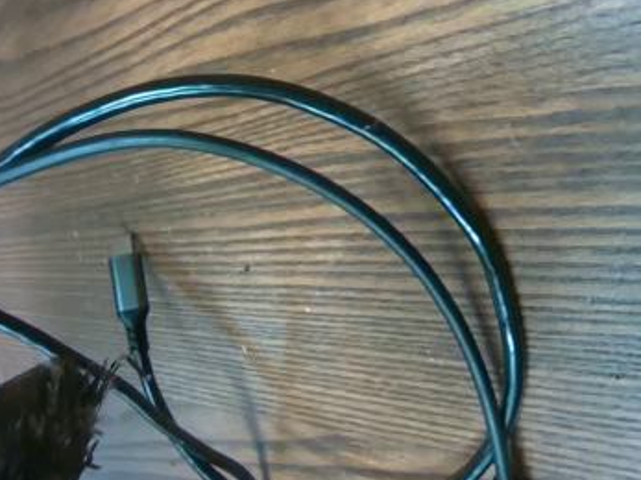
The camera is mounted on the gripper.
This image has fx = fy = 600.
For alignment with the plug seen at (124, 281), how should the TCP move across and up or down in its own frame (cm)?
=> The sideways and vertical offset from the gripper's axis to the plug seen at (124, 281) is 10.5 cm left and 6.1 cm down.
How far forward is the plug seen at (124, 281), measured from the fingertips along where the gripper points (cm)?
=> Projected onto the approach axis, the distance from the fingertips to the plug seen at (124, 281) comes to 11.7 cm.
